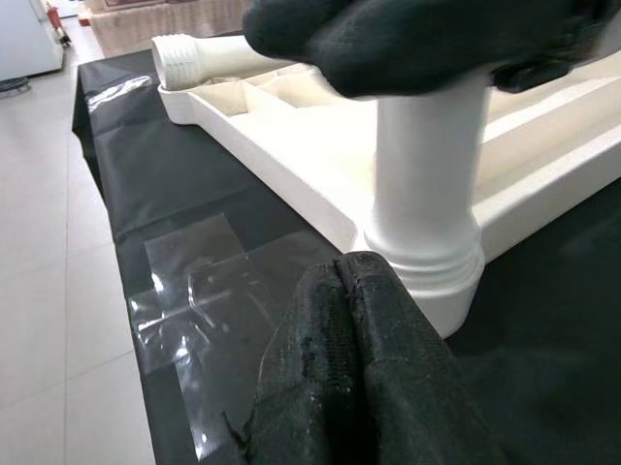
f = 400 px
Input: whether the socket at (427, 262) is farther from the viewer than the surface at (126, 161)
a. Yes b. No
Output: b
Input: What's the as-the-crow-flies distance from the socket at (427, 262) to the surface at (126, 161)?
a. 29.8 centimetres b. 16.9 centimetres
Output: a
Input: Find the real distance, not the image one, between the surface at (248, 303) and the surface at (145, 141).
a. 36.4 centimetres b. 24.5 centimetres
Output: b
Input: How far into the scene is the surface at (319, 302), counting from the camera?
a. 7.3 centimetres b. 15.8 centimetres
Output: a
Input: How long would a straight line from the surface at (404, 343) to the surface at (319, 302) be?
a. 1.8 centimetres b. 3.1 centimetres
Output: a
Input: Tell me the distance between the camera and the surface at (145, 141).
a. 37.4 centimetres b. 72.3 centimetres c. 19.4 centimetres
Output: a
